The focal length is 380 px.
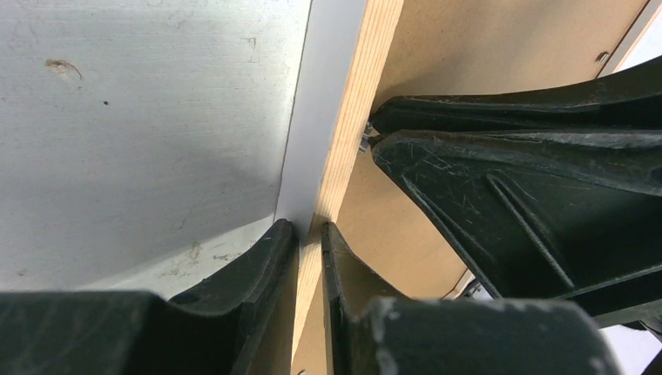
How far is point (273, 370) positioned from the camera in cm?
8.8

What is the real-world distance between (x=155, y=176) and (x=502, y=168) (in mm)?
102

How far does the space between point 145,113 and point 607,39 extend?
1.070 ft

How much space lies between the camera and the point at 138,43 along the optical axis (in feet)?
0.27

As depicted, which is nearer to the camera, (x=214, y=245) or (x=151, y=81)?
(x=151, y=81)

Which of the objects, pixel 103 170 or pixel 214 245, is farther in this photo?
pixel 214 245

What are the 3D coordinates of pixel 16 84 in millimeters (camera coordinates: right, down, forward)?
(-62, -20, 72)

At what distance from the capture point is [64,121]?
82 millimetres

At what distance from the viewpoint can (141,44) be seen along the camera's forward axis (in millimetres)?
83

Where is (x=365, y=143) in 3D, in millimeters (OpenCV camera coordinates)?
(13, -17, 147)

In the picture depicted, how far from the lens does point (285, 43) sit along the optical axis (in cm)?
10.8

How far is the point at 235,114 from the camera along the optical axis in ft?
0.37

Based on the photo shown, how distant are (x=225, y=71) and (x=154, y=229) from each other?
2.19 inches

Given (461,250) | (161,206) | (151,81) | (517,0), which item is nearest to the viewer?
(151,81)

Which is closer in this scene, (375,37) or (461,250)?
(375,37)

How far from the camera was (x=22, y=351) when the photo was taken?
3.0 centimetres

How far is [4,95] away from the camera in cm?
7.1

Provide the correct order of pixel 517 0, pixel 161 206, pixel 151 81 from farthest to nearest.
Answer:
pixel 517 0 → pixel 161 206 → pixel 151 81

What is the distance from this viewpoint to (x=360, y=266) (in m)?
0.10

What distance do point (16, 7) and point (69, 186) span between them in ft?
0.14

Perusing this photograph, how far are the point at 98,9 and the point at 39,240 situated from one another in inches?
2.39

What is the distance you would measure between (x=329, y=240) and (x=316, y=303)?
11.3 centimetres

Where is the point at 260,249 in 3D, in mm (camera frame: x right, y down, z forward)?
(-20, 18, 108)
